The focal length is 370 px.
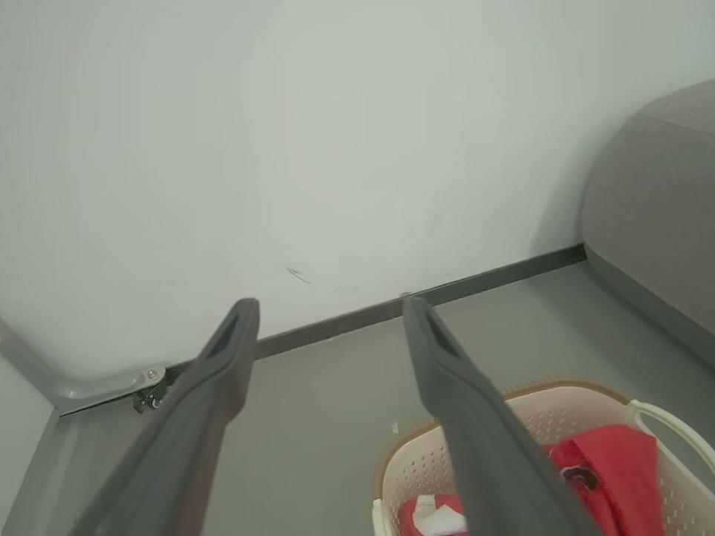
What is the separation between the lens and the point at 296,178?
0.549m

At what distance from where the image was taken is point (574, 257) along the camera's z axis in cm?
77.2

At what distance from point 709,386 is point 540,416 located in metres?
0.312

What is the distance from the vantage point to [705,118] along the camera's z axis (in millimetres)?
437

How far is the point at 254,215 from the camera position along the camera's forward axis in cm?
56.8

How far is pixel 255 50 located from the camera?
0.440 metres

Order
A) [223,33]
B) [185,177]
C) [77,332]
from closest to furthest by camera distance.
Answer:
[223,33]
[185,177]
[77,332]

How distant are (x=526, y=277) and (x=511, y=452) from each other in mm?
785

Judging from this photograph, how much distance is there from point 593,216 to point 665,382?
0.271 meters

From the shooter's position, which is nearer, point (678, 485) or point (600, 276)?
point (678, 485)

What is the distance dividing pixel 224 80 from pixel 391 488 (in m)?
0.524

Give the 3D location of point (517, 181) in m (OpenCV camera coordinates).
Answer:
(0.274, -0.149, 0.636)

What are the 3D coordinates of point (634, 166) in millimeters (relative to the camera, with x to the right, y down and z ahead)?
(386, -142, 513)

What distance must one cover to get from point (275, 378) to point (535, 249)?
57.0cm

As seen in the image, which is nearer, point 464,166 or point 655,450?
point 655,450

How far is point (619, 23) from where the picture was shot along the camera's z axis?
50.9 centimetres

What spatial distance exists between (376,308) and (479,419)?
26.46 inches

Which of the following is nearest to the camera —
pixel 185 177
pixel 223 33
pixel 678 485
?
pixel 678 485

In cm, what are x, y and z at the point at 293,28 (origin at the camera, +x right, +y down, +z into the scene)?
(-7.9, -29.8, 43.6)

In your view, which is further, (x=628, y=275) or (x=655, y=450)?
(x=628, y=275)

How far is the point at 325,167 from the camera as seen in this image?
0.548 m

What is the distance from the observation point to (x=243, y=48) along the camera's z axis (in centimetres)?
43.6

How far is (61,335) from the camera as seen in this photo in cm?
60.7
